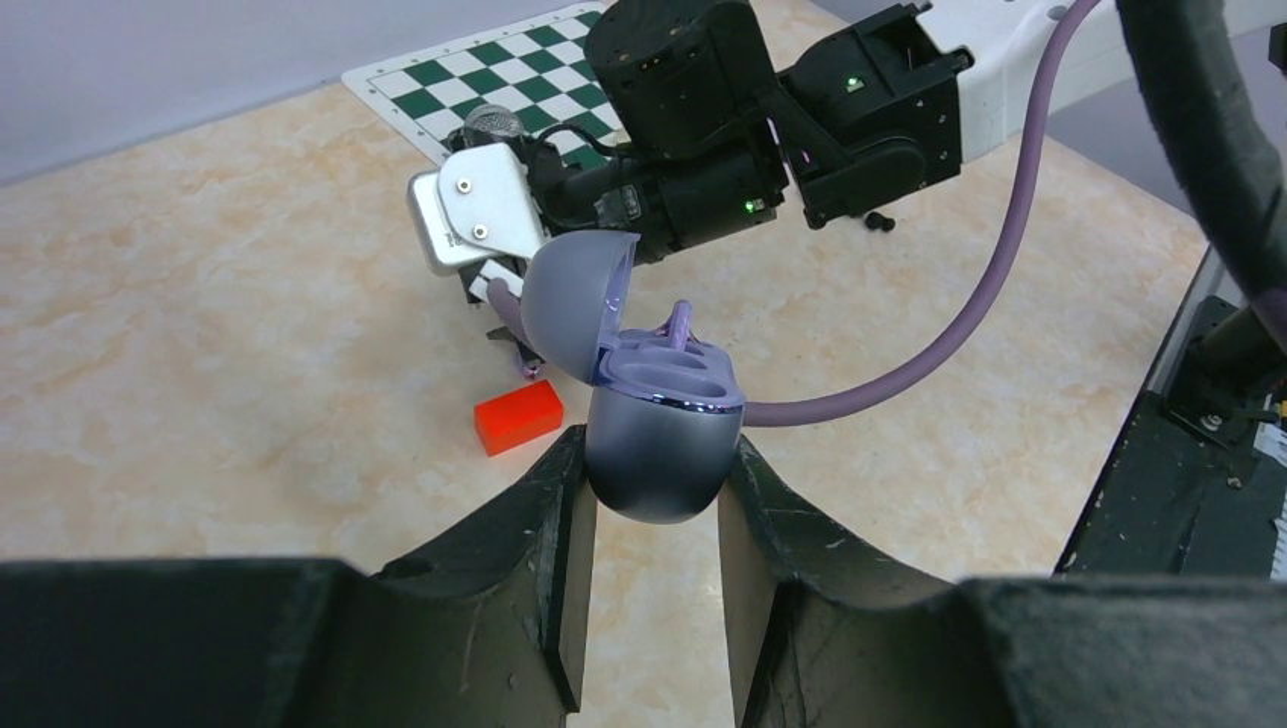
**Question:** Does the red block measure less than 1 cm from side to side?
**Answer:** no

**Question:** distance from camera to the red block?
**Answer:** 39.9 cm

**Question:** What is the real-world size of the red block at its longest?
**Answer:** 5.2 cm

